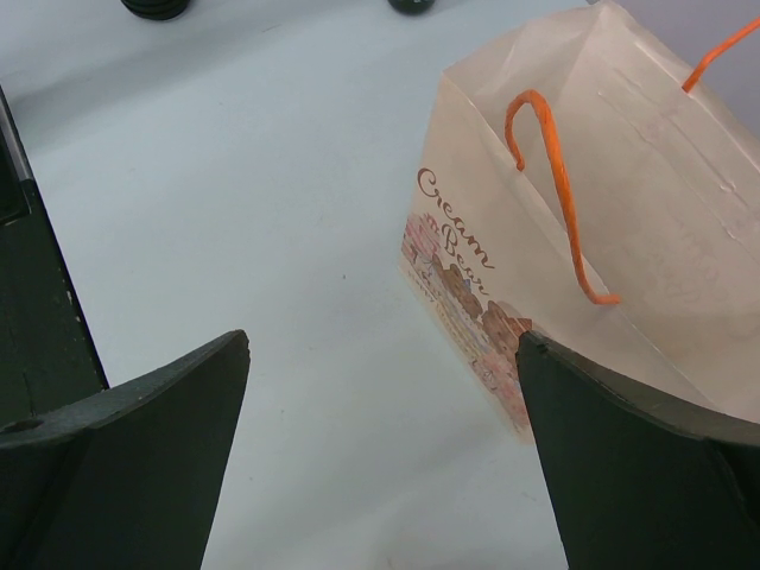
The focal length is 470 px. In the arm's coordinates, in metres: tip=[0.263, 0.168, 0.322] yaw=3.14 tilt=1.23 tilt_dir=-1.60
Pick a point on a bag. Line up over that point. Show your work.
Bag: pixel (660, 202)
Where the gripper would land: (365, 416)
Gap right in the image ~ 0.188 m
Gap up in the image ~ 0.118 m
Image right, in the arm's axes = (cos(yaw), sin(yaw)) = (cos(3.14), sin(3.14)) = (-1.000, 0.002)
Image up, in the arm's axes = (-sin(yaw), cos(yaw)) = (-0.002, -1.000)
Move = gap right * image right + gap up * image up = 0.188 * (-1.000, 0.002) + 0.118 * (-0.002, -1.000) = (-0.188, -0.118) m
Goal = tip + move = (0.263, 0.168) + (-0.188, -0.118) = (0.075, 0.050) m
Distance to move = sqrt((-0.188)**2 + (-0.118)**2) = 0.222 m
Already lined up (within 0.02 m)? 0.222 >= 0.02, so no
